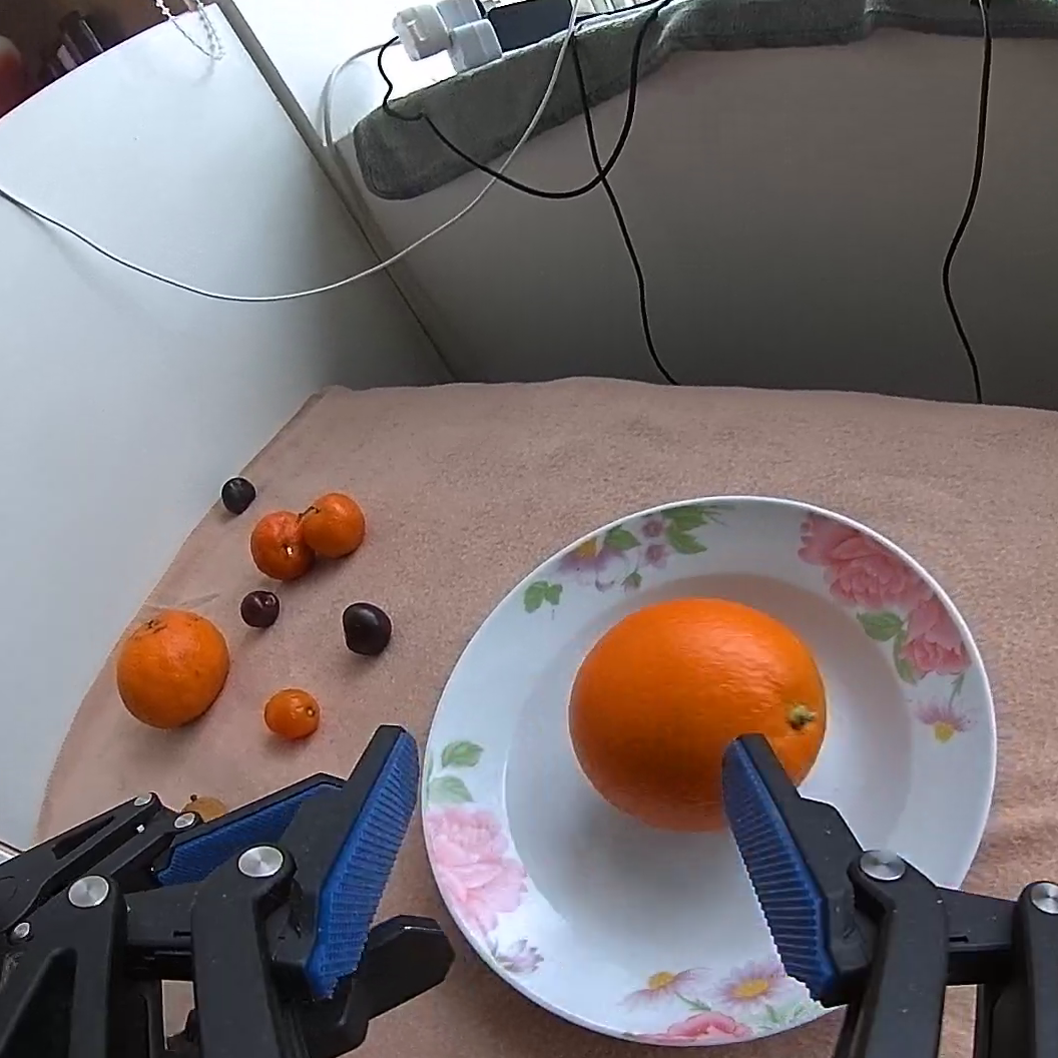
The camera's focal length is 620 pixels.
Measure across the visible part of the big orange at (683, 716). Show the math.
Physical size: about 6.5 cm
Edge pixels: (585, 775), (806, 644)
Size in the image = sqrt((806 - 585)^2 + (775 - 644)^2) = 257 px
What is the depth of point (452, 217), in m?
0.448
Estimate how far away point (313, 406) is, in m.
0.488
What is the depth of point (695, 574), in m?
0.219
